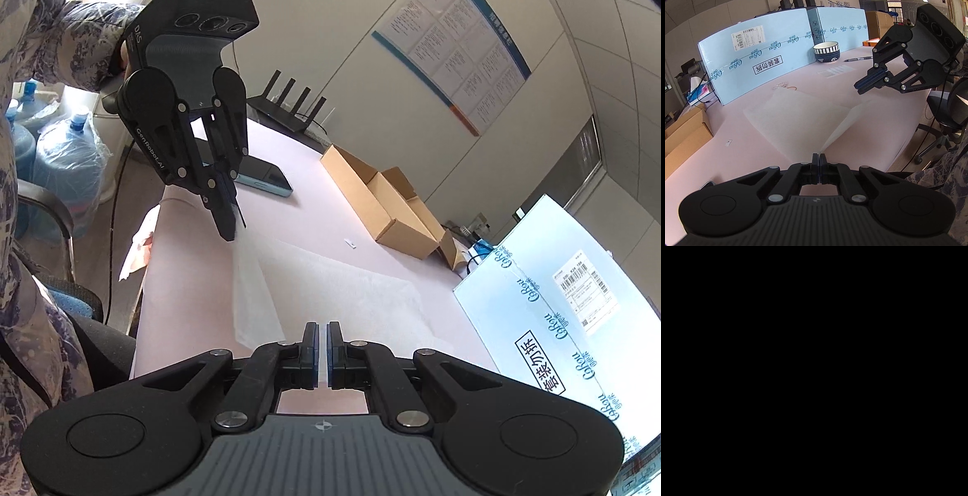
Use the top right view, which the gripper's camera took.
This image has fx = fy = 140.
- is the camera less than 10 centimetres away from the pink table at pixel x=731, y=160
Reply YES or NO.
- NO
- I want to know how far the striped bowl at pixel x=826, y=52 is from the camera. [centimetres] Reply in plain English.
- The striped bowl at pixel x=826, y=52 sits 53.0 centimetres from the camera.
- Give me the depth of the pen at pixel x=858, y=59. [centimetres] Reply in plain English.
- The z-distance from the camera to the pen at pixel x=858, y=59 is 54.7 centimetres.
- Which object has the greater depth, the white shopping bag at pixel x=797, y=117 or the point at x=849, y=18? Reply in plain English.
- Looking at the white shopping bag at pixel x=797, y=117 and the point at x=849, y=18, the one further back is the point at x=849, y=18.
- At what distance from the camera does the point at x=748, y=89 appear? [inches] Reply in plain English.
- The point at x=748, y=89 is at a depth of 20.1 inches.
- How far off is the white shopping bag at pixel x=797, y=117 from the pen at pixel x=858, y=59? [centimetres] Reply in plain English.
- Between the pen at pixel x=858, y=59 and the white shopping bag at pixel x=797, y=117, the distance is 42.6 centimetres.
